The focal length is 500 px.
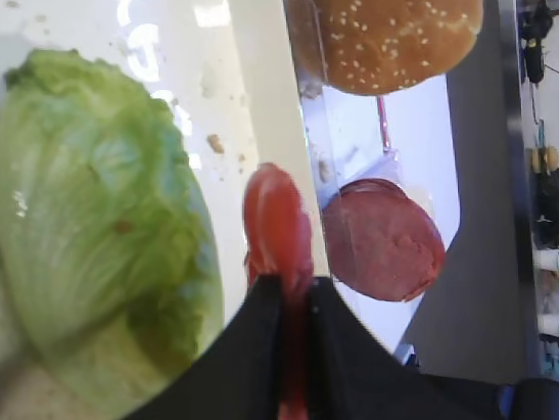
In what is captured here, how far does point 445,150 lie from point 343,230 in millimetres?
378

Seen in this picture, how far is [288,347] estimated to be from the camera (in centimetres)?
10.7

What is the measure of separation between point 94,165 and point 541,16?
4.613 ft

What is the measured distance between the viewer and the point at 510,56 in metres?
1.175

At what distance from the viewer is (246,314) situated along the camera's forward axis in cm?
9.6

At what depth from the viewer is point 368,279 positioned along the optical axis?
26.9cm

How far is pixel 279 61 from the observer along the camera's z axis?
229 mm

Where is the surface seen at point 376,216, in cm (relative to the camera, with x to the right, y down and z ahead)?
(5.0, 0.3, 25.6)

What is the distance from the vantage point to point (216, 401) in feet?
0.224

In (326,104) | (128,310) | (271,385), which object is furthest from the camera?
(326,104)

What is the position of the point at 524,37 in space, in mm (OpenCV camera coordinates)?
(608, -428, 1227)

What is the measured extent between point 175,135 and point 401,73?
131mm

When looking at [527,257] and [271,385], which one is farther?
[527,257]

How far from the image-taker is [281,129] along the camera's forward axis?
0.238m

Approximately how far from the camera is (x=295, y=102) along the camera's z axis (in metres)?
0.233

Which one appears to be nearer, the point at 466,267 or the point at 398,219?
the point at 398,219

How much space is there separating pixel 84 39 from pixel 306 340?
0.391 ft

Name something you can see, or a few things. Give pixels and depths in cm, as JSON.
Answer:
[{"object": "lettuce", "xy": [95, 220], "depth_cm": 12.7}, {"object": "tomato slice", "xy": [276, 226], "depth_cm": 11.9}]
